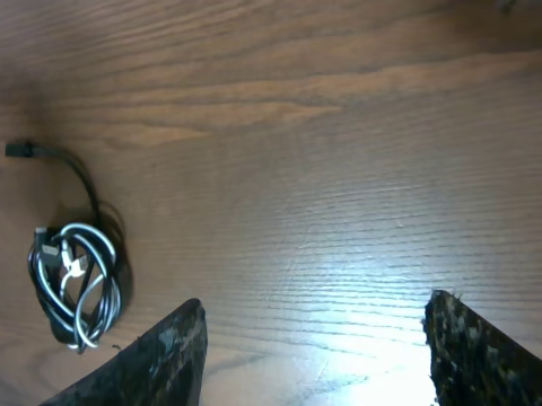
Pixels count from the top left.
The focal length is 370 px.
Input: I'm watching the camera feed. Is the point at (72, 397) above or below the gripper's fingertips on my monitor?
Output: The point at (72, 397) appears below the gripper's fingertips in the picture.
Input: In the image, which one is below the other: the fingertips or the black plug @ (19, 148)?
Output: The fingertips appear below the black plug @ (19, 148) in the image.
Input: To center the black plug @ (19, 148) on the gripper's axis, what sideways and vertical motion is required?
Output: The in-plane displacement from the gripper axis to the black plug @ (19, 148) amounts to 0.272 m left and 0.025 m down.
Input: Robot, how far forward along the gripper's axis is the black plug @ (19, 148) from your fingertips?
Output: The remaining forward travel before the fingers are even with the black plug @ (19, 148) is 0.257 m.
